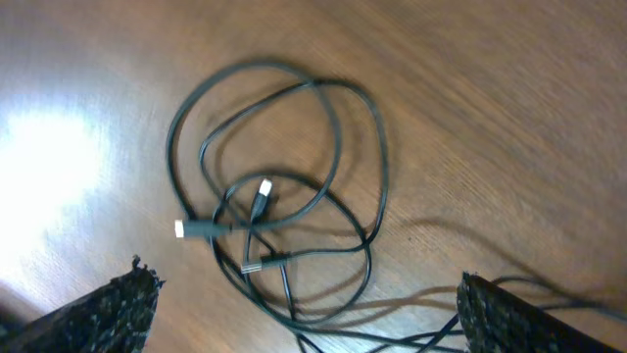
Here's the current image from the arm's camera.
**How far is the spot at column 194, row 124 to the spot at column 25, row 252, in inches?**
They're about 6.6 in apart.

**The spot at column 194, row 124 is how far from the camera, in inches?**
I'd estimate 8.3 in.

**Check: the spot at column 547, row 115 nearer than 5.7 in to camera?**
no

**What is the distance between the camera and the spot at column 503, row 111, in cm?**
It's 19.6 cm away.

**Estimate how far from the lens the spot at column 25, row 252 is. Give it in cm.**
Looks like 23.7 cm.

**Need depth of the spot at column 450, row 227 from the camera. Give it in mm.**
Approximately 212 mm.

